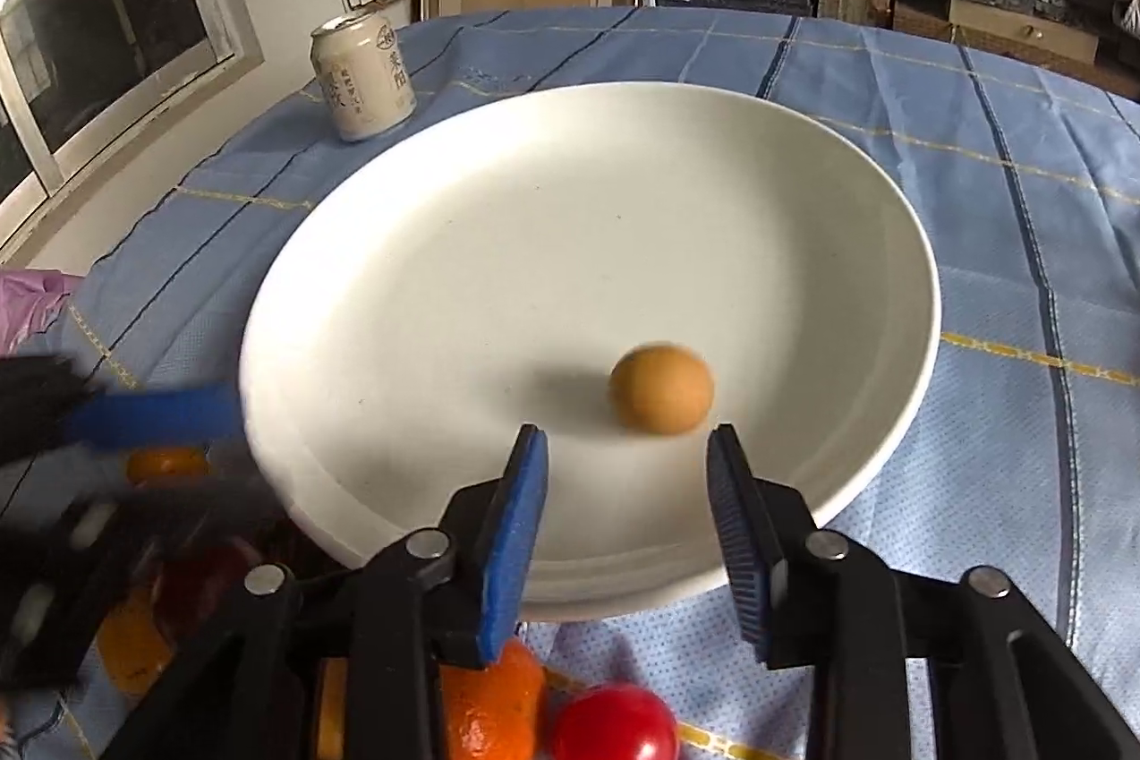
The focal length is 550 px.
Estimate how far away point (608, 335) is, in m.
0.197
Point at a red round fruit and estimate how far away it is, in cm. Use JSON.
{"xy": [616, 742], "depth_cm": 8.9}
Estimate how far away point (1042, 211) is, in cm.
23.4
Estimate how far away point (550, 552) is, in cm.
13.8
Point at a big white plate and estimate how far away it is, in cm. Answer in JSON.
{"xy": [455, 254], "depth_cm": 24.0}
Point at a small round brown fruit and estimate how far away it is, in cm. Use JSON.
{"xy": [661, 388], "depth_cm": 15.4}
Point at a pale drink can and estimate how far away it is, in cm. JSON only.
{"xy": [363, 80], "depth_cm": 32.7}
